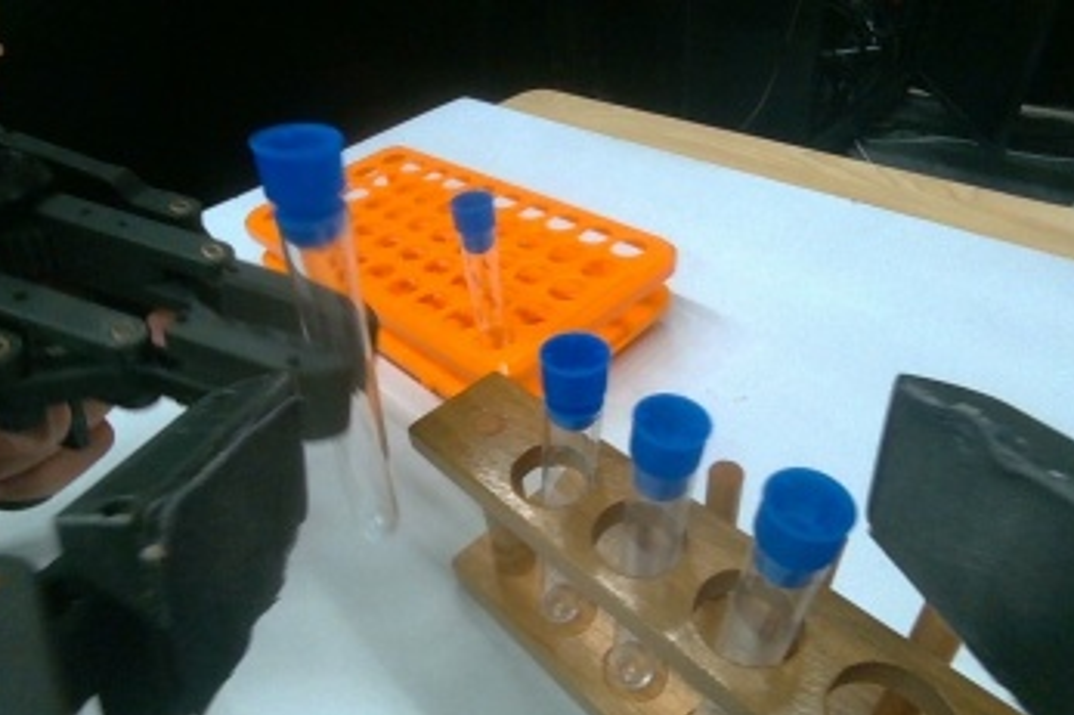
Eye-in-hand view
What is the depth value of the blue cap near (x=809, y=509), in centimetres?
12.1
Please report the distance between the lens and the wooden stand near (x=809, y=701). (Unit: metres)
0.128
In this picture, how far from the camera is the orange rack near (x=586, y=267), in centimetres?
32.6
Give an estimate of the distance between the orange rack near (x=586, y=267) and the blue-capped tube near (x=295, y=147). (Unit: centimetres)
21.5
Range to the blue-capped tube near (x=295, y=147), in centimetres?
12.4
